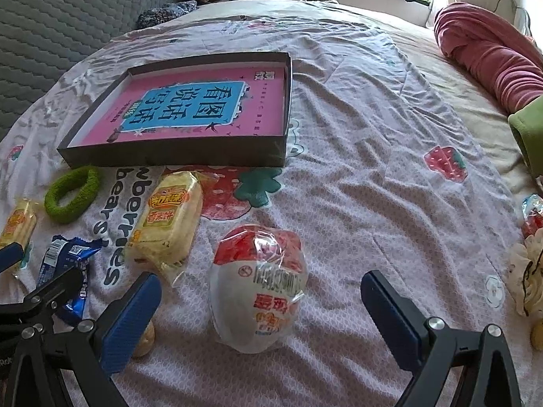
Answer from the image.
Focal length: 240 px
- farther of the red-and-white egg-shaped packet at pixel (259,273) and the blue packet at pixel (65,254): The blue packet.
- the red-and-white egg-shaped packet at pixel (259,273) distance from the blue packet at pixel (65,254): 6.5 in.
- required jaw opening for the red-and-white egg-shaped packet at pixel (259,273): 1.8 in.
